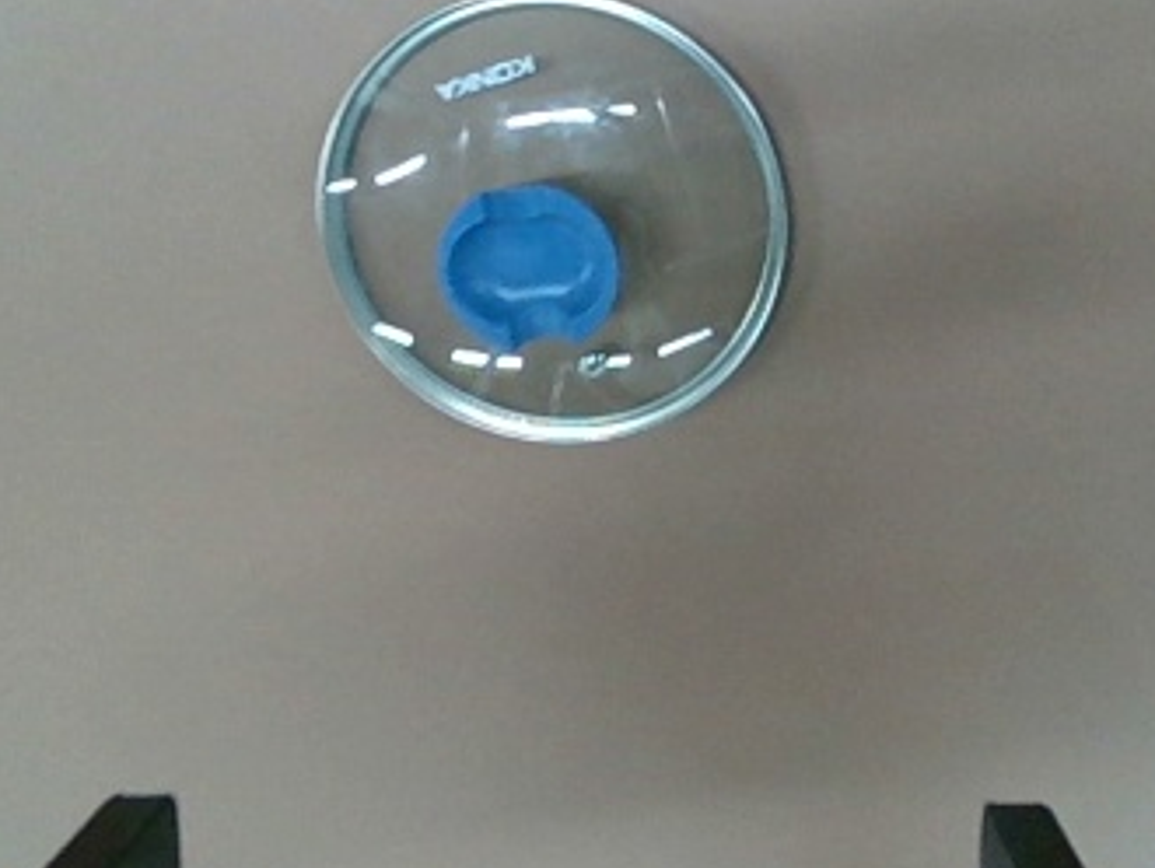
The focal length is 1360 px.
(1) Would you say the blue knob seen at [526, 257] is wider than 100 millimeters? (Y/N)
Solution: N
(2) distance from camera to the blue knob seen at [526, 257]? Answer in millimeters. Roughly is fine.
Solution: 450
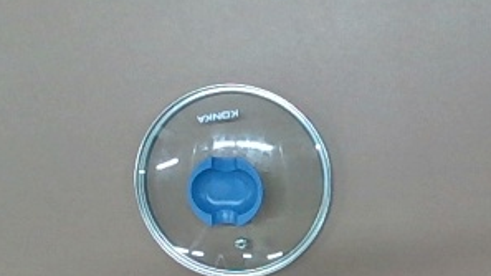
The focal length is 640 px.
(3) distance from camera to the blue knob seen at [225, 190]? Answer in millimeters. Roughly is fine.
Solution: 514
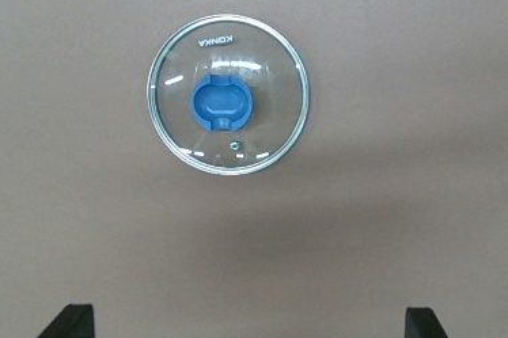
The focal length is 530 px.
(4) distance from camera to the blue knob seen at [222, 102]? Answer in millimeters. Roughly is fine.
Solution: 515
